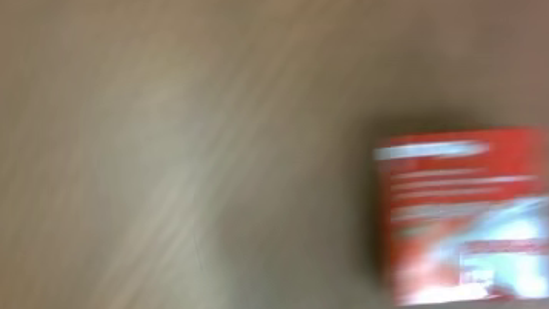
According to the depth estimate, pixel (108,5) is 299 mm from the camera.
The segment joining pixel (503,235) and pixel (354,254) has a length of 75 mm.
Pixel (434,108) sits 300 mm from the camera.
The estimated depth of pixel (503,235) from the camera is 266 mm.
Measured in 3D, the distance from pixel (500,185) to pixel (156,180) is 184 mm.
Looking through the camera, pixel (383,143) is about 298 mm away.
